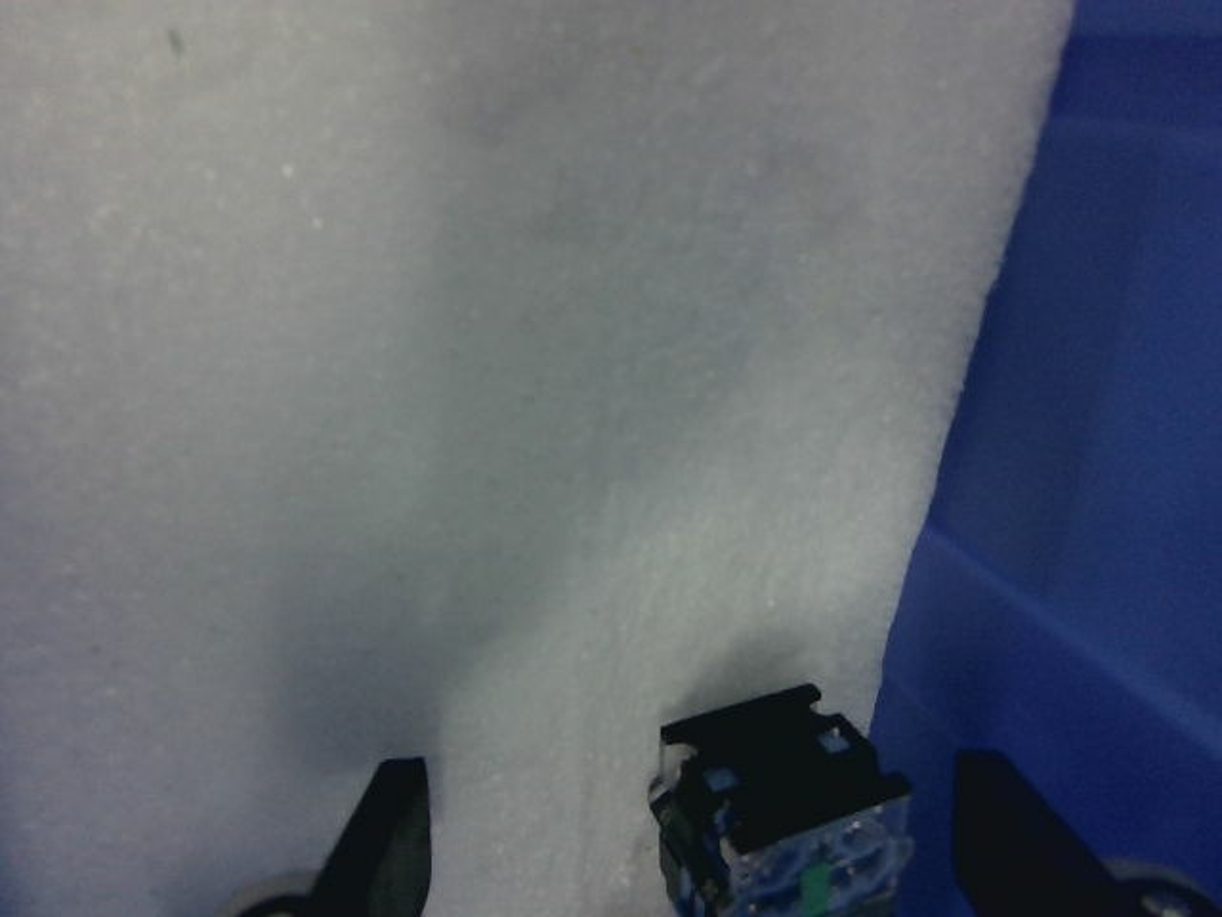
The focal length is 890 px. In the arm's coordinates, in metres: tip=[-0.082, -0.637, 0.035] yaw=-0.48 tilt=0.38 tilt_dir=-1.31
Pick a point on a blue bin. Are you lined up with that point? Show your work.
Blue bin: pixel (1054, 640)
Spot straight below the gripper: (684, 779)
Offset right in the image ≈ 0.061 m
Offset up in the image ≈ 0.027 m
Image right, in the arm's axes = (cos(yaw), sin(yaw)) = (cos(-0.48), sin(-0.48)) = (0.887, -0.462)
Image up, in the arm's axes = (-sin(yaw), cos(yaw)) = (0.462, 0.887)
Move = offset right × image right + offset up × image up = 0.061 × (0.887, -0.462) + 0.027 × (0.462, 0.887) = (0.067, -0.004) m
Goal = tip + move = (-0.082, -0.637) + (0.067, -0.004) = (-0.015, -0.641) m
Distance to move = √(0.067² + (-0.004)²) = 0.067 m
Lined up (within 0.02 m)? 0.067 ≥ 0.02, so no
